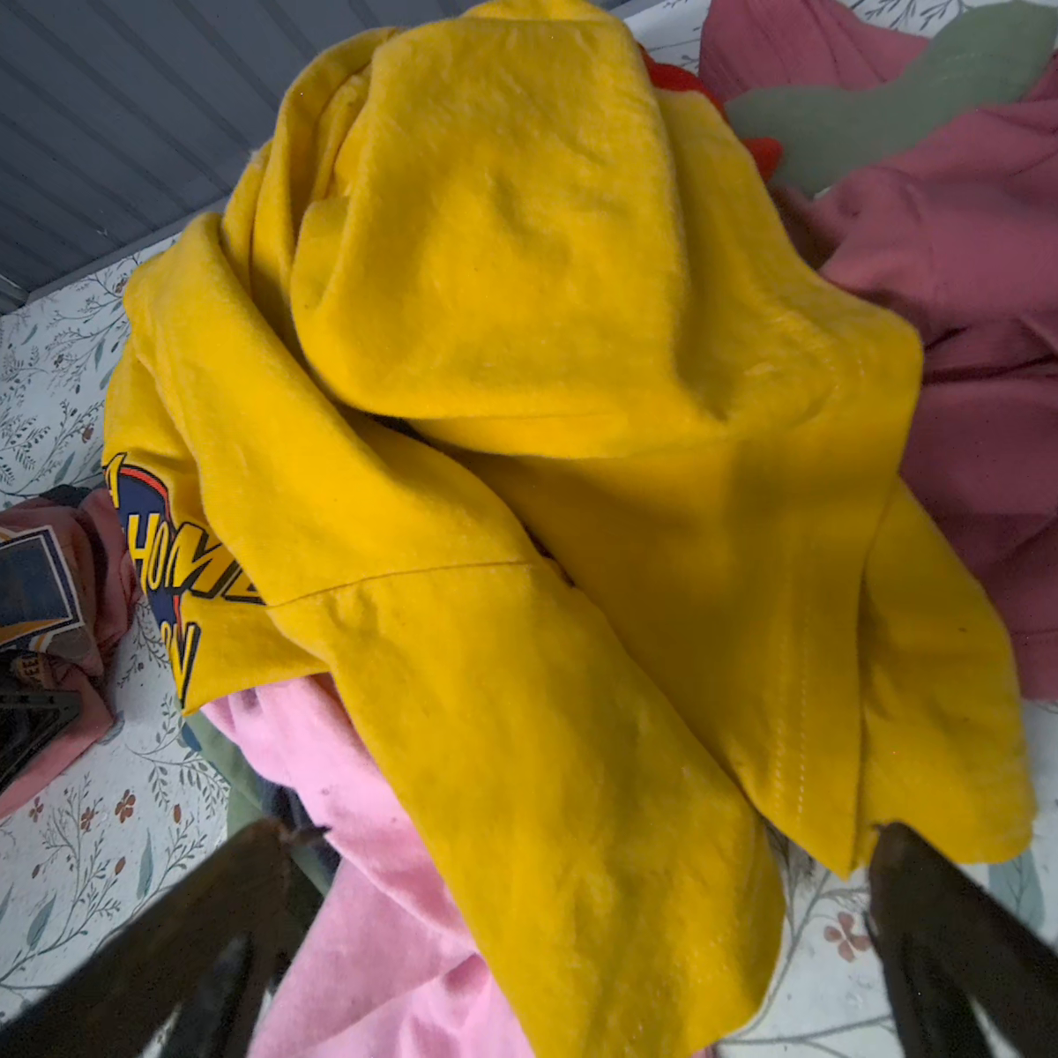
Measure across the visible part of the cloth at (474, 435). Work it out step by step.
True span ≈ 25.6 cm
Opposite edges: (244, 174), (853, 863)
Span in pixels = √((853 − 244)² + (863 − 174)²) = 920 px
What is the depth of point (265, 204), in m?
0.17
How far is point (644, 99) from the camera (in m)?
0.17
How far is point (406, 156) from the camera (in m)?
0.15
